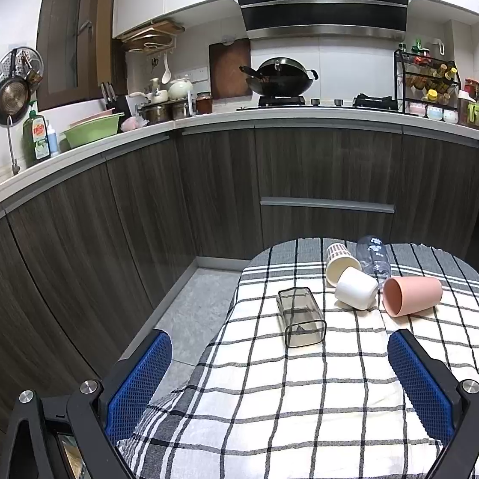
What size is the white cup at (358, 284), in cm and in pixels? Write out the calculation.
Real size ≈ 6.2 cm
Endpoints: (348, 304), (364, 273)
Size in pixels = √((364 - 348)² + (304 - 273)²) = 35 px
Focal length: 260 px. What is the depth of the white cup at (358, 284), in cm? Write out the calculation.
Distance = focal length × real size / size in pixels = 260 × 6.2 / 35 = 46.1 cm
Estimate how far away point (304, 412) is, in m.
0.302
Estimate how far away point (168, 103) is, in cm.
129.2
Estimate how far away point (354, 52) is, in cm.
110.3
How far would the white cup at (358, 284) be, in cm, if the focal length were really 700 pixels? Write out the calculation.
Distance = focal length × real size / size in pixels = 700 × 6.2 / 35 = 124.0 cm
